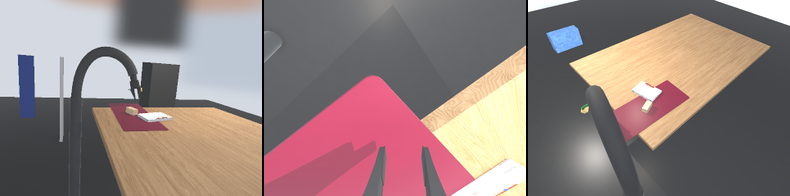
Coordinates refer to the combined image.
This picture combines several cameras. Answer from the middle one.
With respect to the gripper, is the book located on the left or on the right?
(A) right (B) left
(A) right
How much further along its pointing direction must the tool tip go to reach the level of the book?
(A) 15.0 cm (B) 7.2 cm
(B) 7.2 cm
